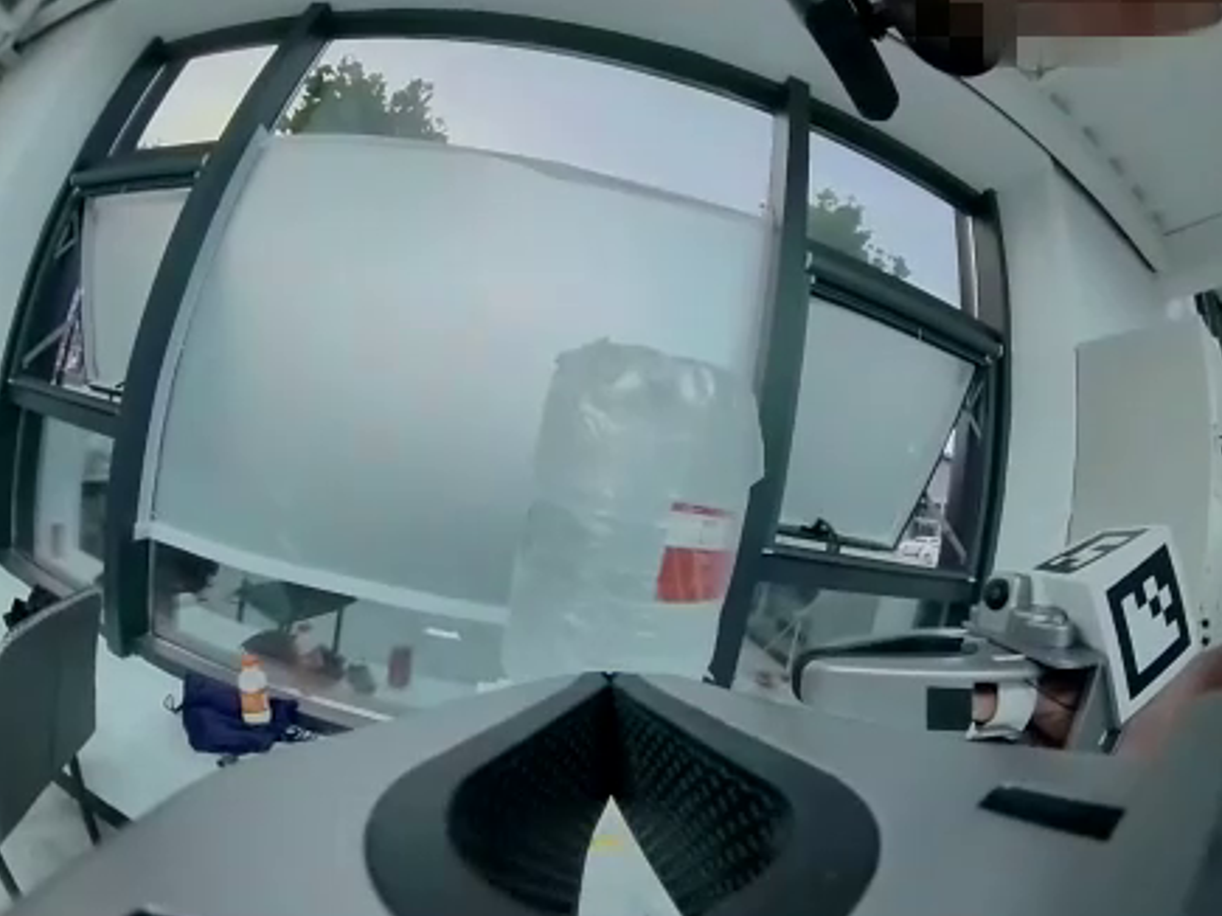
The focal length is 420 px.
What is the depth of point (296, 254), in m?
0.937
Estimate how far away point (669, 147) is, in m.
1.083
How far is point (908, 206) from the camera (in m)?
1.191
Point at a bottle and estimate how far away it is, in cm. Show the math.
Location: (636, 507)
Edge pixels: (533, 503), (737, 543)
Apparent size = sqrt((737 - 533)^2 + (543 - 503)^2) = 208 px
Actual size ≈ 22.4 cm
Depth = focal length * actual size / apparent size = 420 * 22.4 / 208 = 45.2 cm
